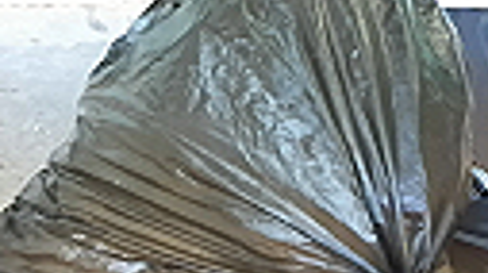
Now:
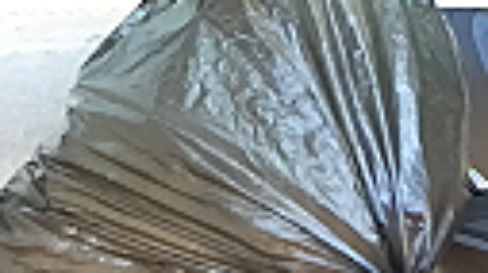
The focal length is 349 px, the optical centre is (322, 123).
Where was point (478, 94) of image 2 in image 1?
[484, 94]
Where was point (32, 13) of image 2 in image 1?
[43, 8]
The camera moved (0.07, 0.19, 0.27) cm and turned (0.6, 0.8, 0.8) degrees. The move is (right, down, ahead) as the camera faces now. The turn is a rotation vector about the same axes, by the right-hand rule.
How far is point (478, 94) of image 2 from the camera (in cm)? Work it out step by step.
Match in image 1: (484, 94)
Lens distortion: small
With the camera's turn undone = (484, 94) rotated by (-0.6, -0.8, -0.8) degrees = (478, 96)
Disparity in y = 96 - 94 = 2 px, too small to triangulate
Depth ~ 56.3 cm
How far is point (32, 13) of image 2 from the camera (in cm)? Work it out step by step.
Match in image 1: (43, 8)
Lens distortion: small
With the camera's turn undone = (43, 8) rotated by (-0.6, -0.8, -0.8) degrees = (34, 15)
Disparity in x = 34 - 32 = 2 px, too small to triangulate
Depth ~ 64.5 cm
